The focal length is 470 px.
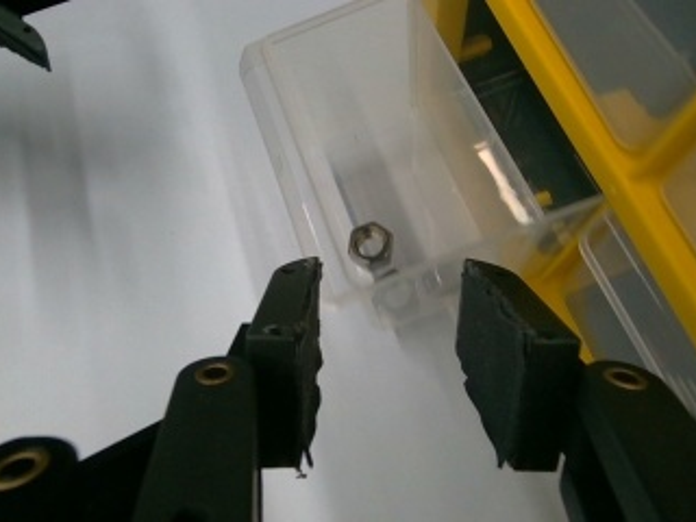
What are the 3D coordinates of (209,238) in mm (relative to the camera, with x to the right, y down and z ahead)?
(-82, -14, 280)

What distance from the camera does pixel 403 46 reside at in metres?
0.219

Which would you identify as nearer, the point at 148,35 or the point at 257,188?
the point at 257,188

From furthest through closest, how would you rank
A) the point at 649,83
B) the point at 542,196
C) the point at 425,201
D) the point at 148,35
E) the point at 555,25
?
the point at 148,35 > the point at 425,201 > the point at 542,196 > the point at 555,25 > the point at 649,83

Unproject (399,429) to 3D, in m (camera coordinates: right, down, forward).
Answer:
(0.025, 0.083, 0.231)

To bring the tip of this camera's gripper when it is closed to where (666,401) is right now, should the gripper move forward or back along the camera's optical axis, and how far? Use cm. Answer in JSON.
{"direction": "back", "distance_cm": 4.7}

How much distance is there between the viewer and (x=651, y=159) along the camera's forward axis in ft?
0.423

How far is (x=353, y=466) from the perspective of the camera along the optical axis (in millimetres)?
227

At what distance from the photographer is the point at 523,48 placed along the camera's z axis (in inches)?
6.52

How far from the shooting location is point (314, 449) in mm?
232

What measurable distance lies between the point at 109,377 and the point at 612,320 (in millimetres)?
250

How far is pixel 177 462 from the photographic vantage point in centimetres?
5.4

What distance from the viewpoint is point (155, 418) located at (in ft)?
0.807

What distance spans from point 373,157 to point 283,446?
0.752 feet

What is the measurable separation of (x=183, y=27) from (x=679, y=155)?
0.336m

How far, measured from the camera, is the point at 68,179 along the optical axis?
1.009 feet

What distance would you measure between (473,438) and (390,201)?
0.134m

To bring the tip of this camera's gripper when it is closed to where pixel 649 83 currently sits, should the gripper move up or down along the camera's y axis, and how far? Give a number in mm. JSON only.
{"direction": "up", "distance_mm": 56}

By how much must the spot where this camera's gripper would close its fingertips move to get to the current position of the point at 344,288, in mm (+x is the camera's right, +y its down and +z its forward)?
(-9, 0, 44)

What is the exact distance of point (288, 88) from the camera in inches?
7.57

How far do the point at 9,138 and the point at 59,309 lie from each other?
0.464 ft

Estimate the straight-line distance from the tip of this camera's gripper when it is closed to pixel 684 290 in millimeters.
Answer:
85

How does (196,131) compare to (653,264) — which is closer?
(653,264)

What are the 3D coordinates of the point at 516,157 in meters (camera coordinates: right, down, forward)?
(0.091, -0.056, 0.256)

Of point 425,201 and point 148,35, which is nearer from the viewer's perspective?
point 425,201

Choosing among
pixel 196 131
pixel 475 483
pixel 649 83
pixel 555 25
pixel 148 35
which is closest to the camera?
pixel 649 83

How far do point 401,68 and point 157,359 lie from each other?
0.199 meters
